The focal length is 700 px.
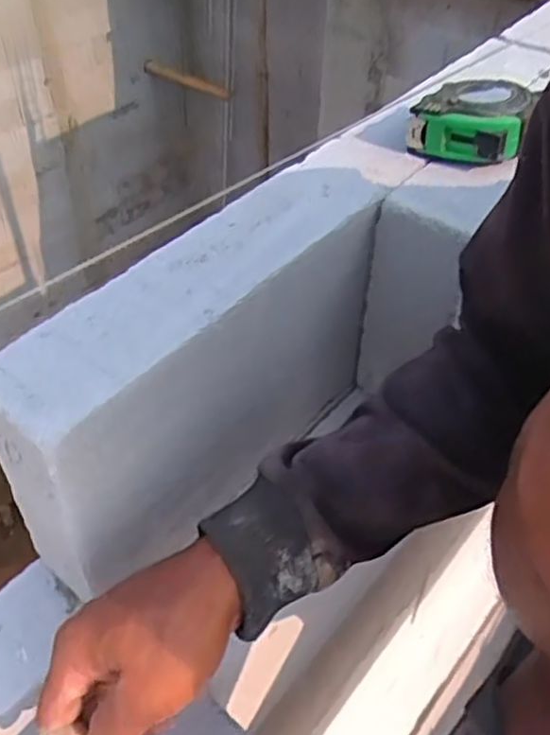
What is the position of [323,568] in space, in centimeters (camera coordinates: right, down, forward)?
(2.5, 10.2, 36.7)

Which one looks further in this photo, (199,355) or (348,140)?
(348,140)

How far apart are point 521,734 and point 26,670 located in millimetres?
329

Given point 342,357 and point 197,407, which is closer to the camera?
point 197,407

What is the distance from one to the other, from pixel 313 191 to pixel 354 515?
0.239 m

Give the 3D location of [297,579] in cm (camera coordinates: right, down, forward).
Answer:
(1.1, 10.7, 36.3)

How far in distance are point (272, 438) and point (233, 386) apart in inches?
4.00

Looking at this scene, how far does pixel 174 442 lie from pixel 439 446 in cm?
16.0

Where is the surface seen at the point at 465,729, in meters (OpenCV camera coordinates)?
(0.132, 0.252, 0.513)

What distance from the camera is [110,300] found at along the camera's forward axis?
415 millimetres

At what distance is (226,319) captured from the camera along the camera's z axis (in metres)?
0.418

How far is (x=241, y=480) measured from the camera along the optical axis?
1.789 ft

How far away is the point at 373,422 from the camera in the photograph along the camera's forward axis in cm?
39.4

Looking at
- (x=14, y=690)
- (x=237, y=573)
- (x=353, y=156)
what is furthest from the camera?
(x=353, y=156)

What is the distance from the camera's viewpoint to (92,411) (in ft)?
1.178

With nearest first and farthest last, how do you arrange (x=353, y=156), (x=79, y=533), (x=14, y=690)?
(x=79, y=533) < (x=14, y=690) < (x=353, y=156)

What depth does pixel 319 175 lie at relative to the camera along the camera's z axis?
0.516m

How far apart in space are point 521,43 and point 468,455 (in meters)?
0.473

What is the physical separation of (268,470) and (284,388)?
0.169m

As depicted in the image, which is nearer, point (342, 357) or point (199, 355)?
point (199, 355)

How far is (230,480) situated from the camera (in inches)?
20.98

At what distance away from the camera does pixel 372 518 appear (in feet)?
1.233

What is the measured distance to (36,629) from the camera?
1.585 ft
